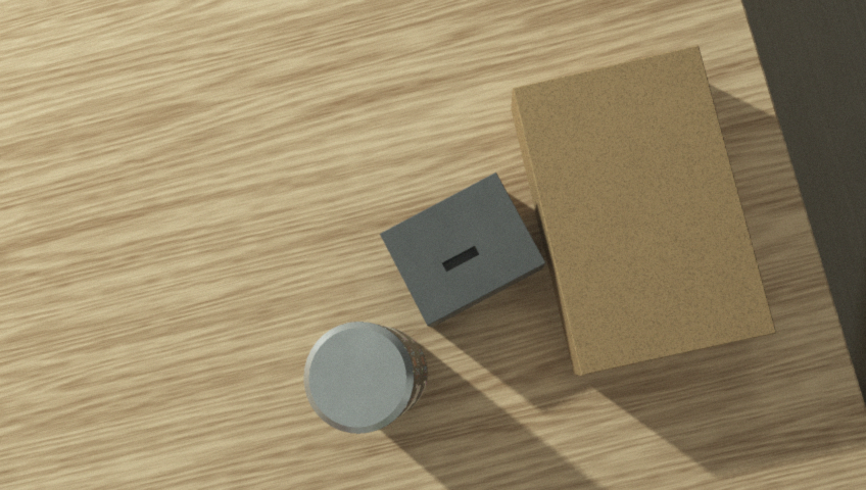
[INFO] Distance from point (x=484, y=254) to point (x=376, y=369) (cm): 12.4 centimetres
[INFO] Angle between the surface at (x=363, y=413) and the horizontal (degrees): 0 degrees
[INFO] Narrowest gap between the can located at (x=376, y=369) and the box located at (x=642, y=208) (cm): 10.2 centimetres
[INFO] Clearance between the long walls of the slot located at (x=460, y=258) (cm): 0.7 centimetres
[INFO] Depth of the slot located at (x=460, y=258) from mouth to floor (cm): 1.3 centimetres
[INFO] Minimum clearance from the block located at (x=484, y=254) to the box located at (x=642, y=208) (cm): 0.5 centimetres
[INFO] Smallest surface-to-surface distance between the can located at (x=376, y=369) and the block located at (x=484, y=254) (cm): 1.5 centimetres
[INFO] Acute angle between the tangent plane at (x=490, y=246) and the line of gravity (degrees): 90 degrees
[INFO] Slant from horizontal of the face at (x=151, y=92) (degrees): 0 degrees
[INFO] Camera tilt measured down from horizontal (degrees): 82 degrees
